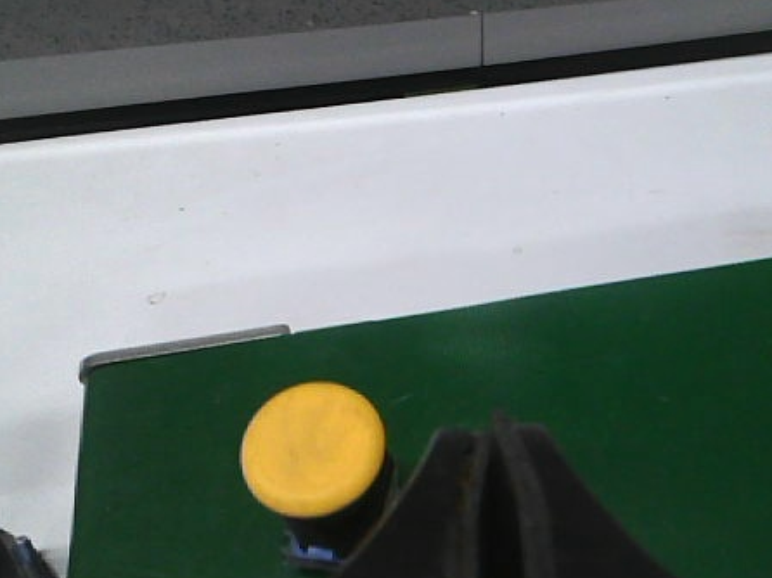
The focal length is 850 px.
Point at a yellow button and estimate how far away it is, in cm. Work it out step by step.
Pixel: (315, 440)
Edge pixels: (246, 482), (378, 416)
Size in the image = √((378 − 246)² + (482 − 416)²) = 148 px
Physical size ≈ 4.0 cm
Distance from the camera = focal length × physical size / size in the image = 850 × 4.0 / 148 = 23.0 cm
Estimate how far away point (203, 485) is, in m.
0.295
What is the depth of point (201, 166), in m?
0.456
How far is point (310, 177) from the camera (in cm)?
45.2
